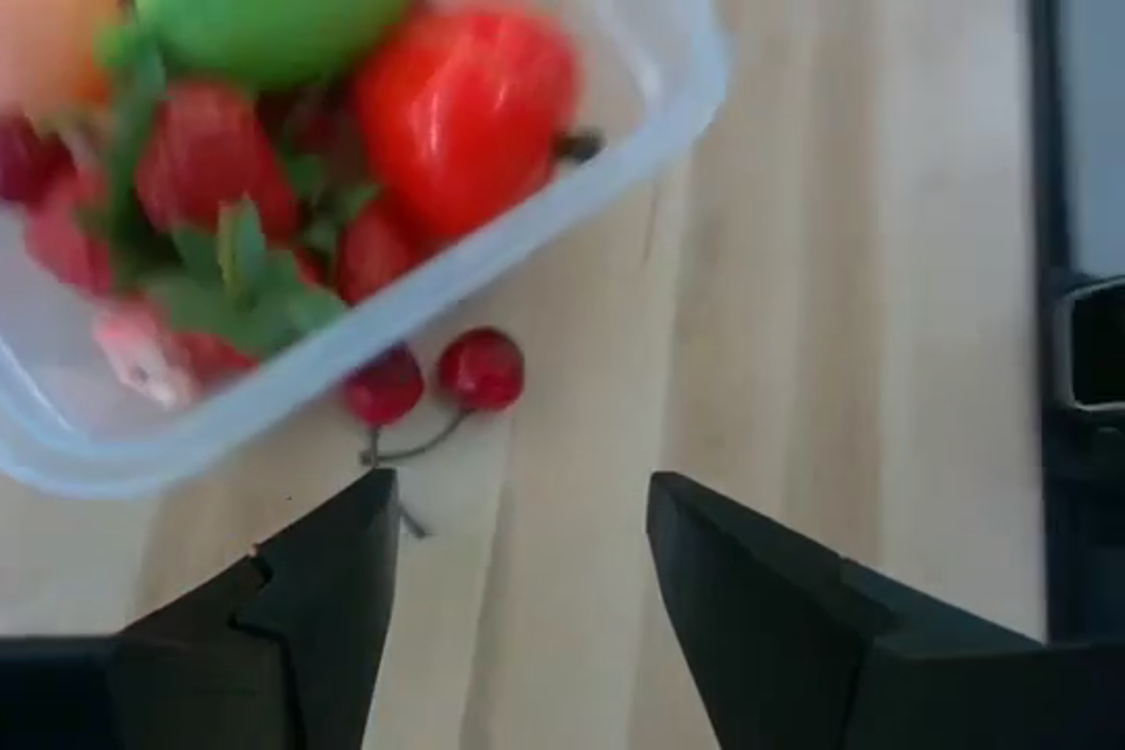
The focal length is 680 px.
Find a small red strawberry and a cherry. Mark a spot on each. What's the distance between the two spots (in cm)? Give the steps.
Small red strawberry: pixel (382, 257), depth: about 16.8 cm
Cherry: pixel (15, 157), depth: about 16.2 cm
Gap across the image: about 9.1 cm
Depth gap = 16.8 - 16.2 = 0.6 cm
Distance = sqrt(gap across the image^2 + depth gap^2) = sqrt(9.1^2 + 0.6^2) = 9.1 cm
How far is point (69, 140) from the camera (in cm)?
16.4
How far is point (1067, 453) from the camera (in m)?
0.23
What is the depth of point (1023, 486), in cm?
24.2
